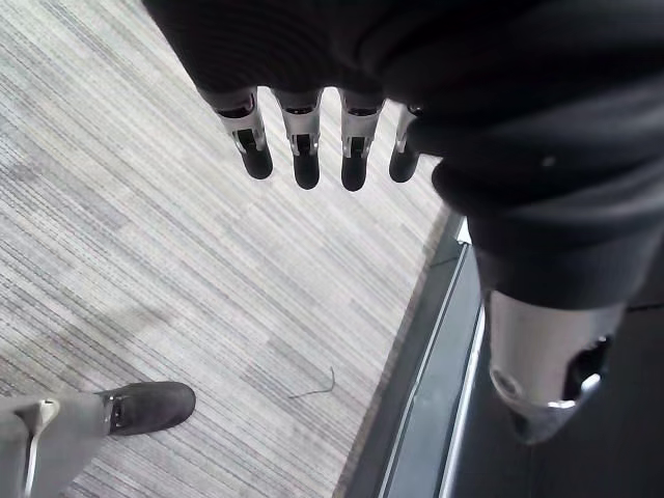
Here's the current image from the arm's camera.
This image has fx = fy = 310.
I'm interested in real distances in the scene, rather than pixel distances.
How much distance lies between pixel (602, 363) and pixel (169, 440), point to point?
about 48 cm

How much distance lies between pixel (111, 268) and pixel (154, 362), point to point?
about 14 cm

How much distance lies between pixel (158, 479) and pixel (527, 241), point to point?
about 49 cm

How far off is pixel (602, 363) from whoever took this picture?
about 7 cm

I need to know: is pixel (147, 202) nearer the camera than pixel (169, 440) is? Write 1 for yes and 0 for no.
0

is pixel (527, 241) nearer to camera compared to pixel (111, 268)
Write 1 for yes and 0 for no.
1

